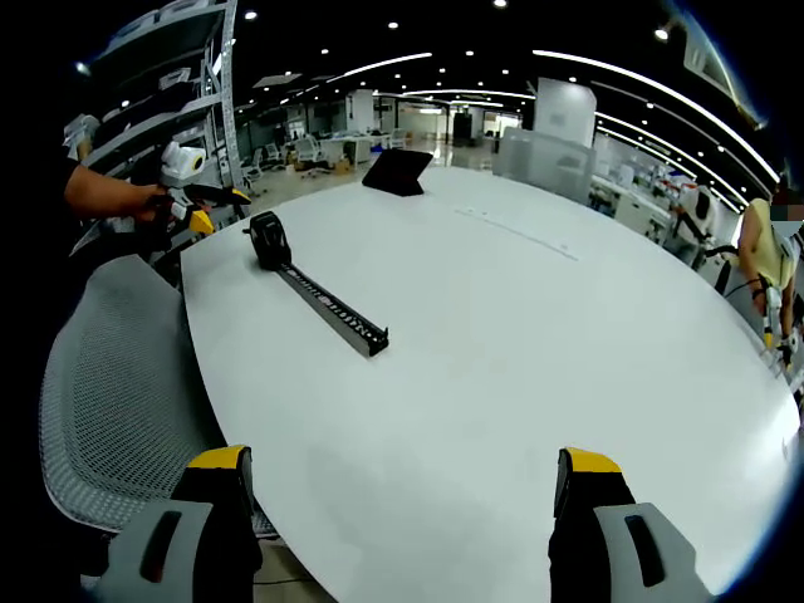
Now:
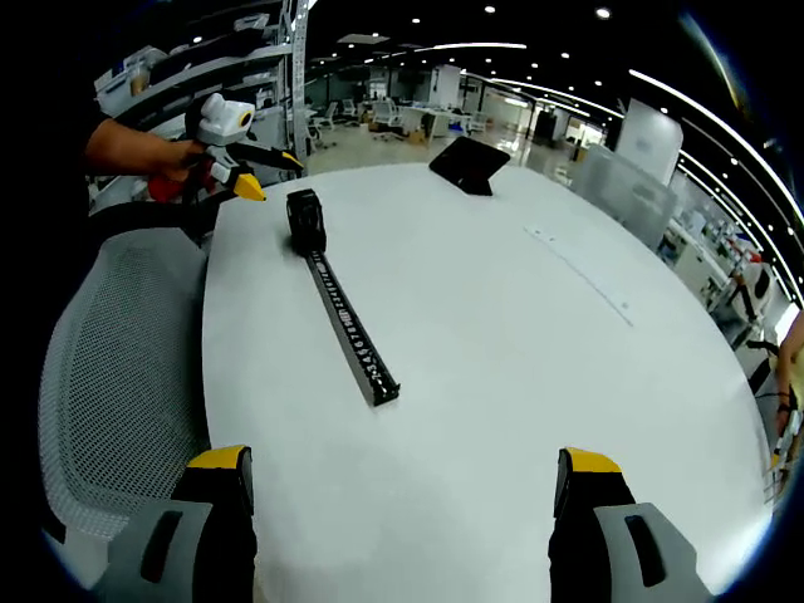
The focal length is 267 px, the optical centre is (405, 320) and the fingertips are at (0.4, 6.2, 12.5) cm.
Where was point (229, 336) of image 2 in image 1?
[220, 340]
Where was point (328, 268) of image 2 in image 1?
[298, 272]
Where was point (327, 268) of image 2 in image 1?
[297, 272]
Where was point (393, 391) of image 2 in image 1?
[382, 338]
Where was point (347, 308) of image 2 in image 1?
[324, 294]
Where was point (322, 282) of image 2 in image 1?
[296, 282]
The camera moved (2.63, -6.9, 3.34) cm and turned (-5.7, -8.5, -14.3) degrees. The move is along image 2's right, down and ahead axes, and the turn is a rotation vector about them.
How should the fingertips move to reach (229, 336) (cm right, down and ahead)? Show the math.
In image 1: (220, 340)
Lens distortion: too large to triangulate
Depth ≈ 25.9 cm
Right of the camera ≈ -20.3 cm
Down from the camera ≈ 1.8 cm
Offset = (right, down, depth) - fingertips = (-20.3, 1.8, 25.9) - (0.4, 6.2, 12.5) = (-20.7, -4.4, 13.4) cm
Is that point where the fingertips would close? no
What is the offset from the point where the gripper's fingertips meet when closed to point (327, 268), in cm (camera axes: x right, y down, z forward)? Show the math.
In image 1: (297, 272)
Lens distortion: too large to triangulate
Depth ≈ 33.2 cm
Right of the camera ≈ -10.2 cm
Down from the camera ≈ -6.8 cm
Offset = (right, down, depth) - fingertips = (-10.2, -6.8, 33.2) - (0.4, 6.2, 12.5) = (-10.6, -13.0, 20.7) cm
Is that point where the fingertips would close? no
